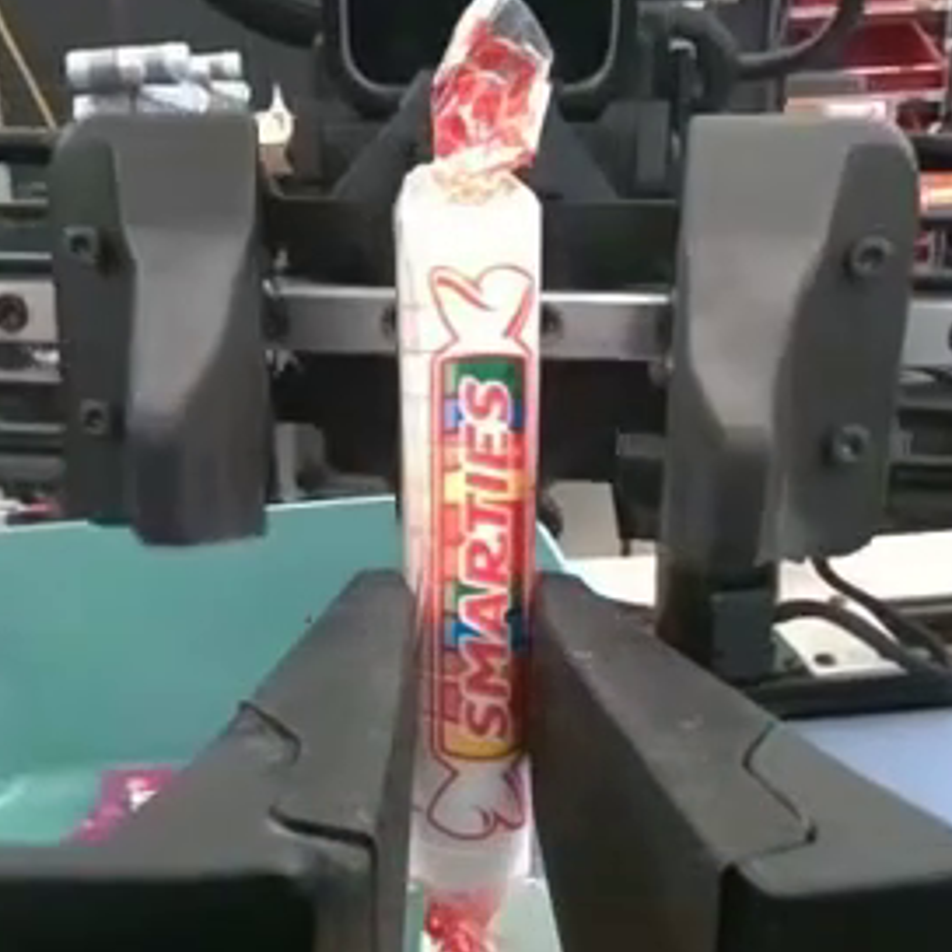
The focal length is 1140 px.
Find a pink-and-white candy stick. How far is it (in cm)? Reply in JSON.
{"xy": [474, 383], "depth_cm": 9.8}
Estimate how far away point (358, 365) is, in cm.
17.0
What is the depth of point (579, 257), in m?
0.165
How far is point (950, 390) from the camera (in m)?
0.167
